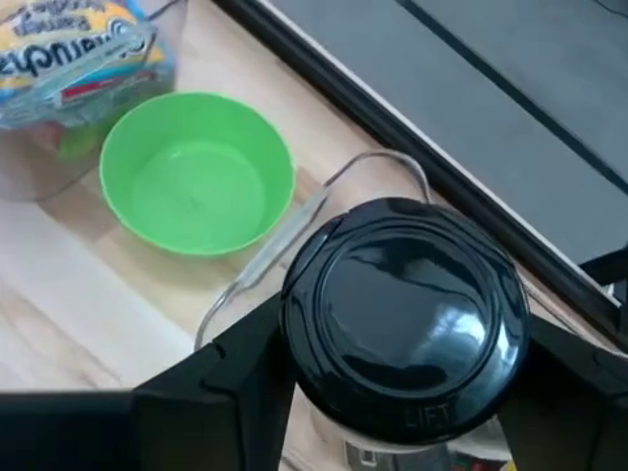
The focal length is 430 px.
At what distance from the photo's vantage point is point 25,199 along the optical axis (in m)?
0.295

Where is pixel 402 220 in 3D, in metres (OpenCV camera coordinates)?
(0.017, -0.003, 0.081)

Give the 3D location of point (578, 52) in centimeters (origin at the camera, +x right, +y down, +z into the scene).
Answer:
(135.9, -93.8, 205.3)

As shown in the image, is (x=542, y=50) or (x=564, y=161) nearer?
(x=564, y=161)

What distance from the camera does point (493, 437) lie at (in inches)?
8.55

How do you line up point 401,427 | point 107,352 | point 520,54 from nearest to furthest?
point 401,427 < point 107,352 < point 520,54

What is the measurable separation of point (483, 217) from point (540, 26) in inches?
87.23

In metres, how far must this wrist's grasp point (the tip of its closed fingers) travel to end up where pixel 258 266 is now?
0.216

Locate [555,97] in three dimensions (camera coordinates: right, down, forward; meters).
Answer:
(1.119, -0.641, 1.868)

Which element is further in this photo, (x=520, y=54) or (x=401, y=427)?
(x=520, y=54)

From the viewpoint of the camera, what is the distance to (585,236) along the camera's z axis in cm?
159.3

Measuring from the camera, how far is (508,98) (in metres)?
1.778

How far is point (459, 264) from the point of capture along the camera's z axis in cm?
7.6

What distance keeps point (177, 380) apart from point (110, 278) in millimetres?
252

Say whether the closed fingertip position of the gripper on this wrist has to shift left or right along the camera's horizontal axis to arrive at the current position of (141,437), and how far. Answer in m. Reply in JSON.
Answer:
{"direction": "left", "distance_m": 0.035}

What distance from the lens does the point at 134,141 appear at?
295 millimetres

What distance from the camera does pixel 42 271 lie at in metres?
0.281

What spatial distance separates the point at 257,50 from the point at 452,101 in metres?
1.481

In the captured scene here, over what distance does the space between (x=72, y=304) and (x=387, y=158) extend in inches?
10.48

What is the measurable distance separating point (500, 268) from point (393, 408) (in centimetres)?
3.1

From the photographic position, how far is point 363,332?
0.073 metres

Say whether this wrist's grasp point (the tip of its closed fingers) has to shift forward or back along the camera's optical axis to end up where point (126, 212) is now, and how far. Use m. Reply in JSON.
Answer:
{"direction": "forward", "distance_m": 0.175}

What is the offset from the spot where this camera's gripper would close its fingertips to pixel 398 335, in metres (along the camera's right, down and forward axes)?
(-0.006, -0.002, -0.036)

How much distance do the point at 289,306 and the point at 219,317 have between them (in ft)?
0.755

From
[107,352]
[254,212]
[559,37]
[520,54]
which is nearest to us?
[107,352]

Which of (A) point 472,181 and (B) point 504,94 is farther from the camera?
(B) point 504,94

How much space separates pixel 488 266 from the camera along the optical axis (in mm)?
75
